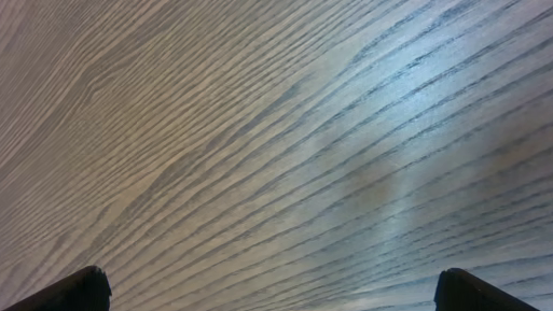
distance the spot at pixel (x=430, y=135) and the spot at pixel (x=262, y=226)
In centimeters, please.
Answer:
11.2cm
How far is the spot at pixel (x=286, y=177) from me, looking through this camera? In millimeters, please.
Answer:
208mm from the camera.
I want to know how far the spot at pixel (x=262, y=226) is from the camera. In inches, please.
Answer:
8.7in from the camera.
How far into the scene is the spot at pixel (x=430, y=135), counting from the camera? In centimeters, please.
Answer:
Estimated at 17.0cm.
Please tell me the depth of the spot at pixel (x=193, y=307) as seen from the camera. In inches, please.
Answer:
The depth is 10.1in.
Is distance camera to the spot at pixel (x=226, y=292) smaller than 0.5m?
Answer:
Yes.
